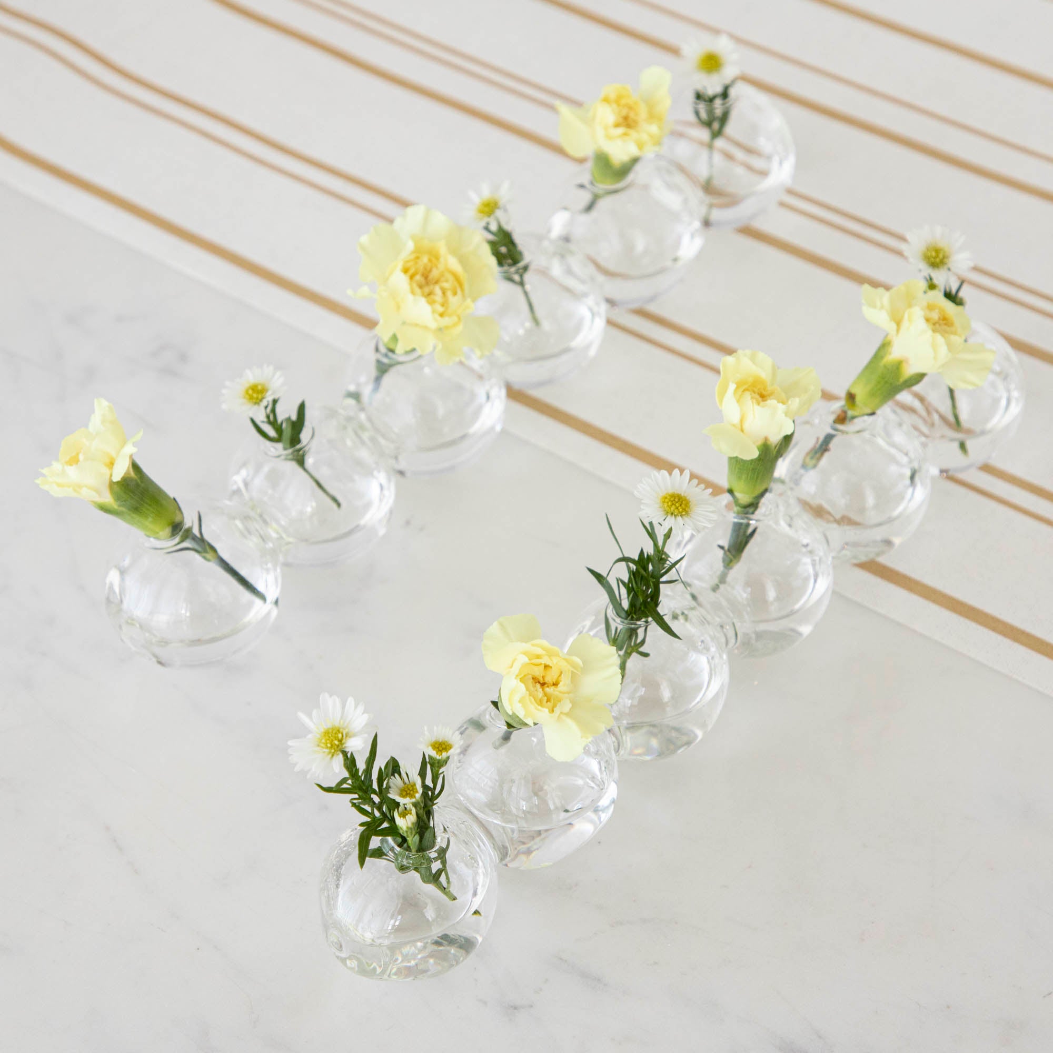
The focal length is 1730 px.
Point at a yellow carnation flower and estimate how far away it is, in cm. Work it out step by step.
Pixel: (428, 284)
Endpoints: (397, 219), (462, 356)
Apparent size = √((462 - 397)² + (356 - 219)²) = 152 px
Real size ≈ 5.5 cm
Distance = focal length × real size / apparent size = 1730 × 5.5 / 152 = 62.6 cm
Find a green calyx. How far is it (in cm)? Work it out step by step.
Pixel: (143, 504)
Endpoints: (110, 482), (180, 529)
Apparent size = √((180 - 110)² + (529 - 482)²) = 84 px
Real size ≈ 3.0 cm
Distance = focal length × real size / apparent size = 1730 × 3.0 / 84 = 61.8 cm
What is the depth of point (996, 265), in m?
0.799
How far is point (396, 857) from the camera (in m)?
0.581
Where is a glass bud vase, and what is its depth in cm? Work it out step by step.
Pixel: (407, 905)
Endpoints: (325, 937), (496, 865)
Apparent size = √((496 - 325)² + (937 - 865)²) = 186 px
Real size ≈ 6.4 cm
Distance = focal length × real size / apparent size = 1730 × 6.4 / 186 = 59.5 cm
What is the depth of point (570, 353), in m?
0.750
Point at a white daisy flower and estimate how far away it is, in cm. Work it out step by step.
Pixel: (328, 736)
Endpoints: (299, 771), (357, 704)
Apparent size = √((357 - 299)² + (771 - 704)²) = 89 px
Real size ≈ 2.9 cm
Distance = focal length × real size / apparent size = 1730 × 2.9 / 89 = 56.4 cm
